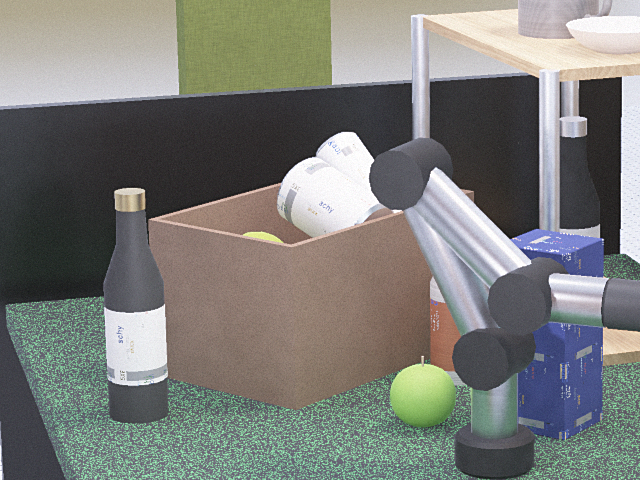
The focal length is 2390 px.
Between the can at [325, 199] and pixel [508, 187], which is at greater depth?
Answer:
Pixel [508, 187].
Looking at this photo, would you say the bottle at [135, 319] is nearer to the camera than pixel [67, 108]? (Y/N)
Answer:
Y.
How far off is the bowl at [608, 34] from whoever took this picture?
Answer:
8.2 ft.
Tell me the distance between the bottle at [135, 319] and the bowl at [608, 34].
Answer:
1.9 ft.
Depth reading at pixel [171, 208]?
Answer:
9.5 ft.
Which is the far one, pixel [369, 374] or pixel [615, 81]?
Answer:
Pixel [615, 81].
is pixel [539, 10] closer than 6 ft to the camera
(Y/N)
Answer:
N.
